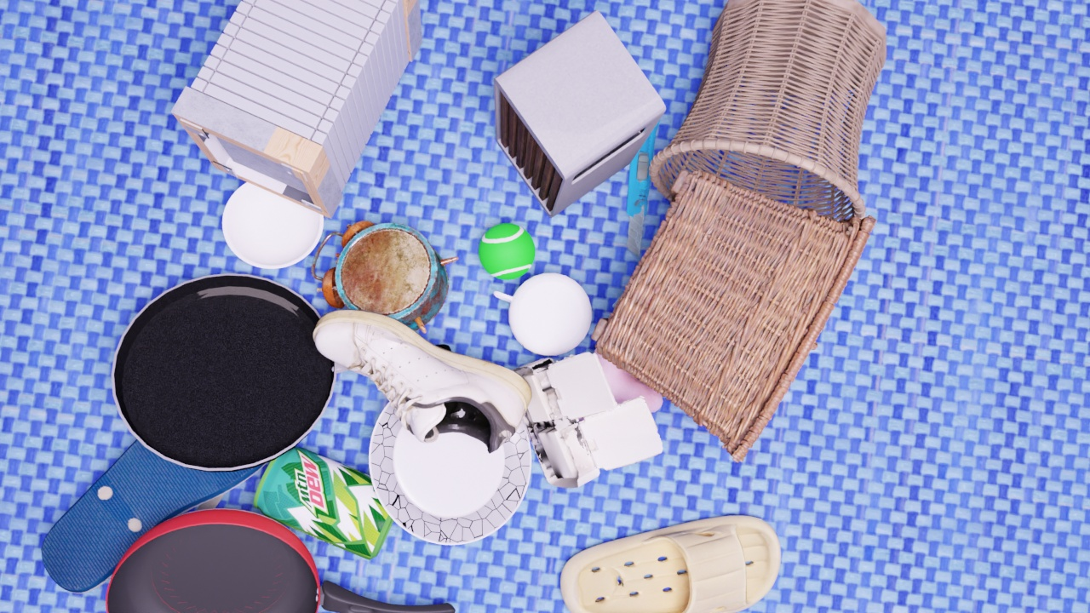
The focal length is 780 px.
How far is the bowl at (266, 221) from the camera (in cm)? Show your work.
Edge pixels: (223, 210), (314, 249)
True span parallel to the image plane: about 11.4 cm
Apparent span = sqrt((314 - 223)^2 + (249 - 210)^2) = 99 px
Depth = focal length * true span / apparent span = 780 * 11.4 / 99 = 89.8 cm
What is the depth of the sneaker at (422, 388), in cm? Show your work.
Edge pixels: (313, 336), (520, 425)
True span parallel to the image plane: about 23.6 cm
Apparent span = sqrt((520 - 313)^2 + (425 - 336)^2) = 225 px
Depth = focal length * true span / apparent span = 780 * 23.6 / 225 = 81.8 cm
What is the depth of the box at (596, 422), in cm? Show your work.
Edge pixels: (545, 359), (592, 480)
True span parallel to the image plane: about 14.1 cm
Apparent span = sqrt((592 - 545)^2 + (480 - 359)^2) = 130 px
Depth = focal length * true span / apparent span = 780 * 14.1 / 130 = 84.6 cm
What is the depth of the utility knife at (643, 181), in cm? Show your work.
Edge pixels: (657, 120), (639, 257)
True span parallel to the image plane: about 16.5 cm
Apparent span = sqrt((657 - 639)^2 + (257 - 120)^2) = 138 px
Depth = focal length * true span / apparent span = 780 * 16.5 / 138 = 93.3 cm
